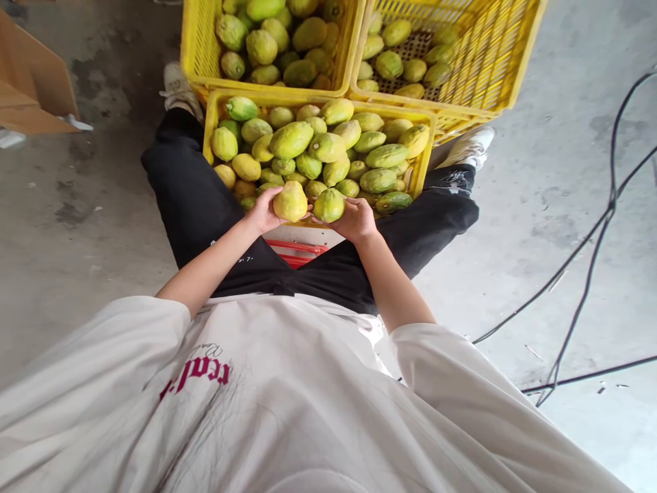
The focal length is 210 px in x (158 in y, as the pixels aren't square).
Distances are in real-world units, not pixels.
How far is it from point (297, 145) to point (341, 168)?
12.0 cm

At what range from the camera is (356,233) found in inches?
16.32

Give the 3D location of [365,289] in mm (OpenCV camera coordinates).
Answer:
(58, 93, 371)

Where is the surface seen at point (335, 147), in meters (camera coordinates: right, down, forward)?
(0.011, -0.245, 0.407)

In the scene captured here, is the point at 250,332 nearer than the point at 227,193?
Yes

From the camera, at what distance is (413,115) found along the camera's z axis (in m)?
0.497

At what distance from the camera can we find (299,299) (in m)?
0.274

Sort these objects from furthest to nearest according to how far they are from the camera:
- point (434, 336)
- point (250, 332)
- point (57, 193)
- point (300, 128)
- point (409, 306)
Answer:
1. point (57, 193)
2. point (300, 128)
3. point (409, 306)
4. point (434, 336)
5. point (250, 332)

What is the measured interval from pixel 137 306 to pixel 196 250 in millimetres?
163

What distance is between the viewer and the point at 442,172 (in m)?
0.672

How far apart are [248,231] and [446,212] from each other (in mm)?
369

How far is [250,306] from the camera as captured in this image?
0.258 metres

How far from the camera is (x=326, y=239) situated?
0.747 metres

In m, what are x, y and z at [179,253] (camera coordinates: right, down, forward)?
(-0.270, 0.016, 0.344)

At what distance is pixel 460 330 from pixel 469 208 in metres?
0.772

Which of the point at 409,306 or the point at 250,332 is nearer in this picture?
the point at 250,332

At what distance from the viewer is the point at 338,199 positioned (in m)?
0.404

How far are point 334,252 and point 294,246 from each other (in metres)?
0.246

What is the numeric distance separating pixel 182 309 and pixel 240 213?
0.265 m

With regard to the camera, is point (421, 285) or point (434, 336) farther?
point (421, 285)

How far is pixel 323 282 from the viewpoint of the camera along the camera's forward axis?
342 mm

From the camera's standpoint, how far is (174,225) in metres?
0.334

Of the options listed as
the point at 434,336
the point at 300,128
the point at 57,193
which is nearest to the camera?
the point at 434,336
